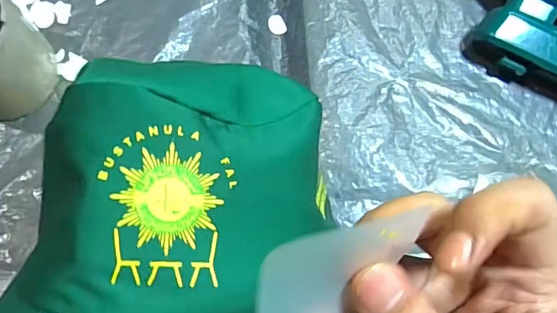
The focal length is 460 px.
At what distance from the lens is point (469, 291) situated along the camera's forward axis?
179 mm

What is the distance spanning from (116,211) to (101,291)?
0.030 meters

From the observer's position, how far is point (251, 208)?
7.01 inches

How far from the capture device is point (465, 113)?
1.336 ft

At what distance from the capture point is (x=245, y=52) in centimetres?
41.8

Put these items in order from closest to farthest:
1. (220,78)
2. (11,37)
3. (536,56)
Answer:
(220,78) → (11,37) → (536,56)

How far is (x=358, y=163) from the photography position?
15.34 inches

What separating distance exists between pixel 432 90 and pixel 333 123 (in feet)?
0.306

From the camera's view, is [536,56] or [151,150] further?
[536,56]

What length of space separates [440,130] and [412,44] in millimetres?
81

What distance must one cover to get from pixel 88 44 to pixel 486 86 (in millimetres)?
352

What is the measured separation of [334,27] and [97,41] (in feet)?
0.684

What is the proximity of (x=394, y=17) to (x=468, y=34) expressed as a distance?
66mm

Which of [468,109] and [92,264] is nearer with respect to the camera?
[92,264]

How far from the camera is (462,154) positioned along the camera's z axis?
0.395 m

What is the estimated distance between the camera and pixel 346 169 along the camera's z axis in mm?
389

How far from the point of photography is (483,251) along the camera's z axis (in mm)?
141

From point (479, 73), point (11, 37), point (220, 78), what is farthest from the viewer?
point (479, 73)

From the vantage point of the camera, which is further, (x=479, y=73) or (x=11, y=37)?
(x=479, y=73)

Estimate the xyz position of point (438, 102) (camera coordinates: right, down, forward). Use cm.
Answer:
(13.9, -4.5, 41.0)

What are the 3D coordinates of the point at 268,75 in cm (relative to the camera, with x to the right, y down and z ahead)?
(-0.5, -3.5, 20.9)

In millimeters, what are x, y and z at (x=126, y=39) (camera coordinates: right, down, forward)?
(-133, -101, 418)

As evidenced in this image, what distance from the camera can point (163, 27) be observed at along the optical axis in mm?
421
